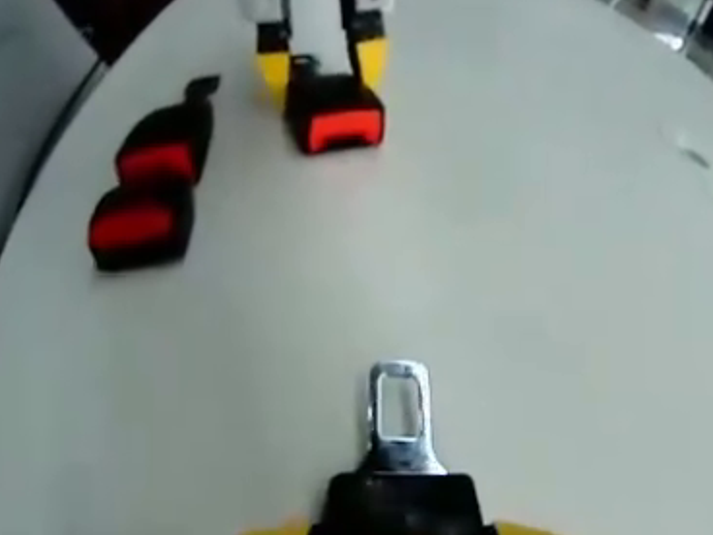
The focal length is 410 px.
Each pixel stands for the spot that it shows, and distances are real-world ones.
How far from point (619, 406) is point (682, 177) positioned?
0.28 meters

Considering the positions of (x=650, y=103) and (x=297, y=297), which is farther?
(x=650, y=103)

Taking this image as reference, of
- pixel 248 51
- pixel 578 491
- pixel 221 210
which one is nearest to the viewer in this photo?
pixel 578 491

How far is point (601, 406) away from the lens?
0.15m

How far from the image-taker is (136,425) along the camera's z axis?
5.56 inches

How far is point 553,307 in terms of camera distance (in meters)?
0.18

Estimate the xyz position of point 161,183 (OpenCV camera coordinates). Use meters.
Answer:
(-0.095, -0.045, 0.184)

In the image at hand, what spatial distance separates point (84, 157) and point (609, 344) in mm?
365

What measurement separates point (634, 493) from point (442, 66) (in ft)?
1.19

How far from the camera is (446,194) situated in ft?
0.75

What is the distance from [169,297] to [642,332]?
240mm

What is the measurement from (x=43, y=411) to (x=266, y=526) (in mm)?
120

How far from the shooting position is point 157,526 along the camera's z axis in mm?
117

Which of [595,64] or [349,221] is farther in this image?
[595,64]

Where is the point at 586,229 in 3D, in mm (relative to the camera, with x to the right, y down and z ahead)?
(138, -28, 222)

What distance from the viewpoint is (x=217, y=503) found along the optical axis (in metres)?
0.12

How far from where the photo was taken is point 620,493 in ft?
0.41

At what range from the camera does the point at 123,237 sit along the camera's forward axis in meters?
0.17

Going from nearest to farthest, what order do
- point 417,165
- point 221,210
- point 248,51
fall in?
point 221,210, point 417,165, point 248,51

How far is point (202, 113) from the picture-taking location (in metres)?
0.23

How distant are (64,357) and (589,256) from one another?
0.28 meters

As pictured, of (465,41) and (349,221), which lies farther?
(465,41)

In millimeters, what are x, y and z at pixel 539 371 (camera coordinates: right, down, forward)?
(80, 43, 163)
